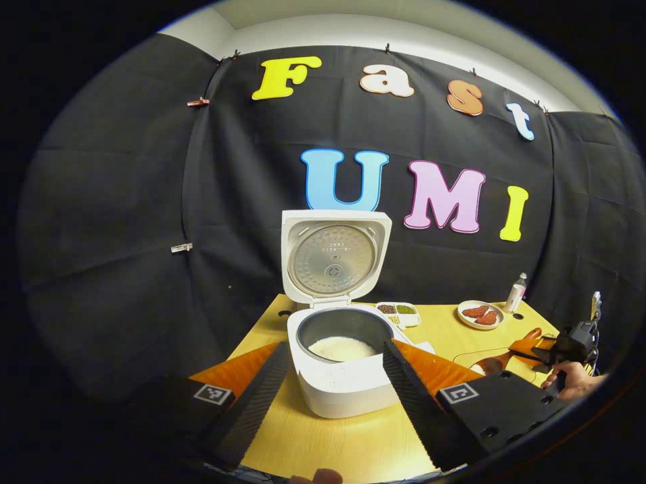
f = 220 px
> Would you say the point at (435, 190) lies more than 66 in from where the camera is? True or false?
False.
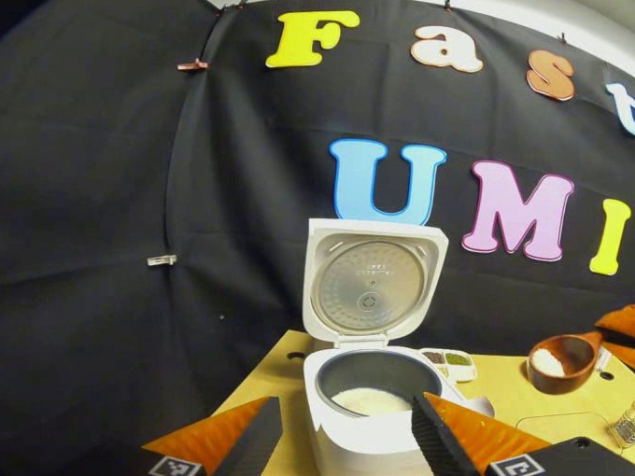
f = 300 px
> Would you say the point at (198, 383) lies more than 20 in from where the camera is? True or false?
True.
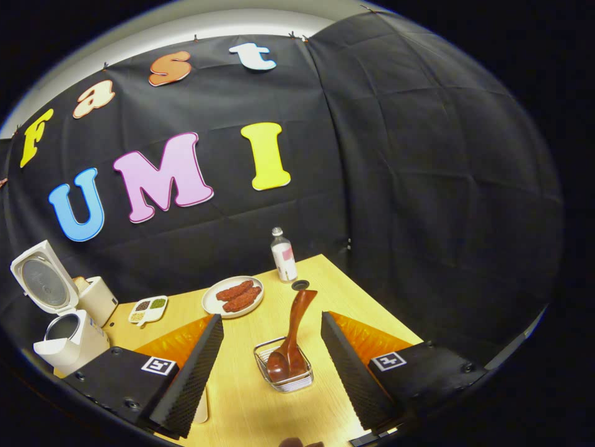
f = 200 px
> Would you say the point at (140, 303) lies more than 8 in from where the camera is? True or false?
True.
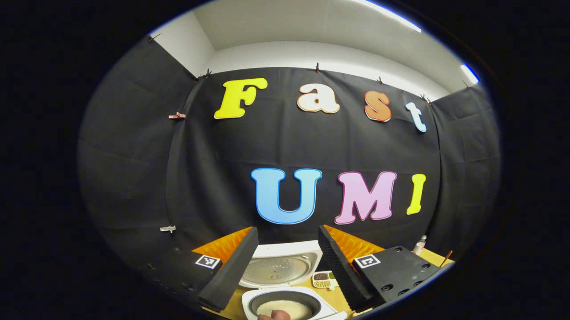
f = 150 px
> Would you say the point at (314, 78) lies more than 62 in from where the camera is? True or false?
False.
